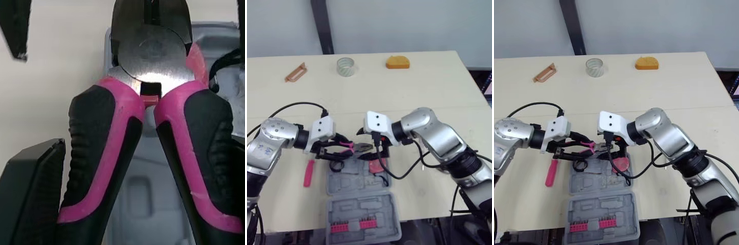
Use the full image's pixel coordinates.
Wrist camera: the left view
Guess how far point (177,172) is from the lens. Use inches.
3.1 in.
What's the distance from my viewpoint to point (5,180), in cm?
6.6 cm.
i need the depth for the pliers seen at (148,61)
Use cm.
9.5 cm.
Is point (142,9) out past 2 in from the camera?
Yep.
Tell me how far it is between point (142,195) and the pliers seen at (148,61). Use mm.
110 mm.
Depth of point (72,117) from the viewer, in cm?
8.9 cm.
